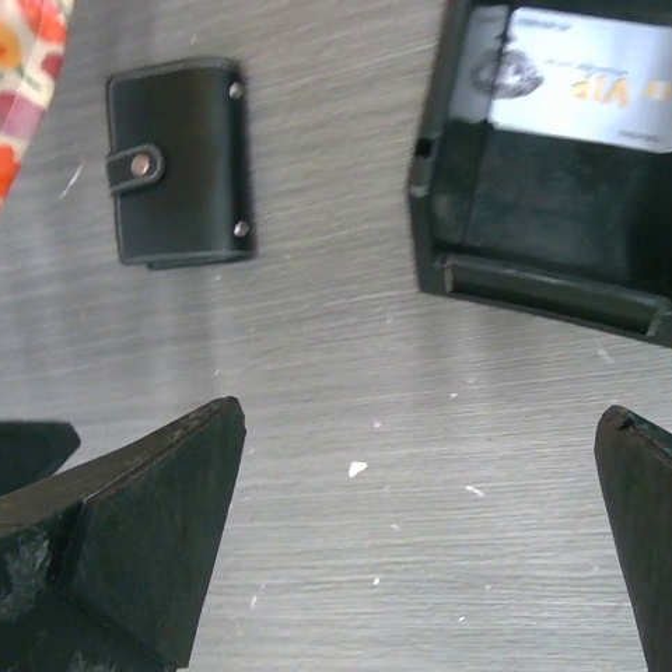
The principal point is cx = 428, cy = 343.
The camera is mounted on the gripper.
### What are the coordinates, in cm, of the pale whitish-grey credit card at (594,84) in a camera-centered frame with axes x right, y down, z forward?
7.7, -12.0, 28.0

